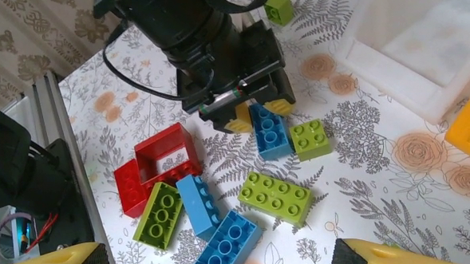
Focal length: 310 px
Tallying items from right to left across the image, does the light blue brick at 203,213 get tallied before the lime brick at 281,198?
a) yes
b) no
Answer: b
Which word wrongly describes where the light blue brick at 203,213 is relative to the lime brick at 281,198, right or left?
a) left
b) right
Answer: b
